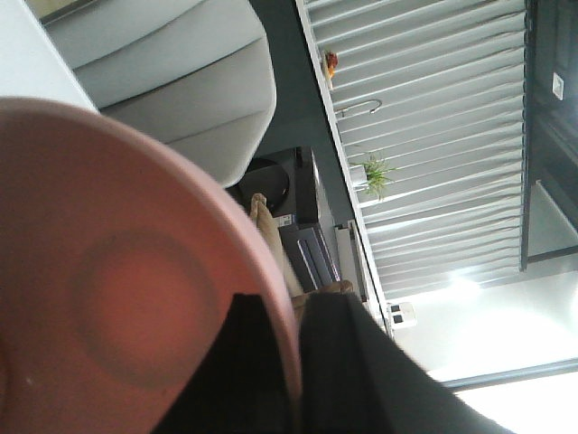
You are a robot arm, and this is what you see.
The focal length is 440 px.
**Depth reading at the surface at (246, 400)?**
0.075 meters

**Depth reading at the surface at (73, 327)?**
0.155 meters

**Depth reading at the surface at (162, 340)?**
0.156 meters

